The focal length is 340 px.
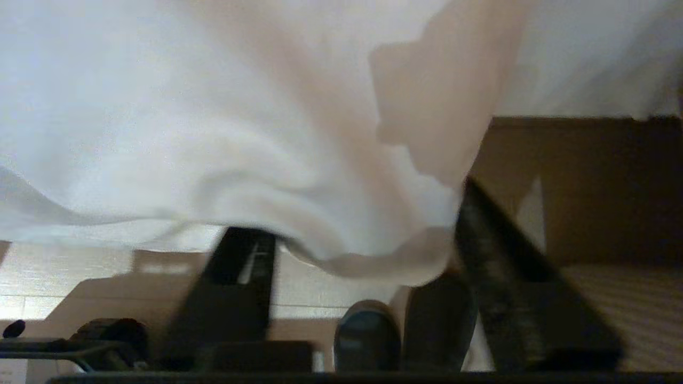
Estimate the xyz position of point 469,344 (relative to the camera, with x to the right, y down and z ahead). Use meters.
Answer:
(0.206, 0.240, 0.545)

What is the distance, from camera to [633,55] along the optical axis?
0.608ft

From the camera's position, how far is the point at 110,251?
65.5 centimetres

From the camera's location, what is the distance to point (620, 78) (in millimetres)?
205

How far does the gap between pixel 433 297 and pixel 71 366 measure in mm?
492

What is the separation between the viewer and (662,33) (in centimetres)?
17.0

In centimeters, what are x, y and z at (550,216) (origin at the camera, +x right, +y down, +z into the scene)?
(31.5, 3.4, 51.1)

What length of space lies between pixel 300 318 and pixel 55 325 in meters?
0.49

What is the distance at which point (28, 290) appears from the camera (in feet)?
2.21

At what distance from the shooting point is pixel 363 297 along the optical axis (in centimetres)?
59.8

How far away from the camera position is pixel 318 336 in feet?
1.96

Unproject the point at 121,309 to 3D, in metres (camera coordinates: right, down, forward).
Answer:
(-0.419, 0.220, 0.652)

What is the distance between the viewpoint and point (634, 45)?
0.585 feet

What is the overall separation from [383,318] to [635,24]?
0.51 metres

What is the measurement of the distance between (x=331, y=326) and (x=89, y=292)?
0.48m

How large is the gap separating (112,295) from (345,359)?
46.0cm

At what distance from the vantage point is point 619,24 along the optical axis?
0.556ft
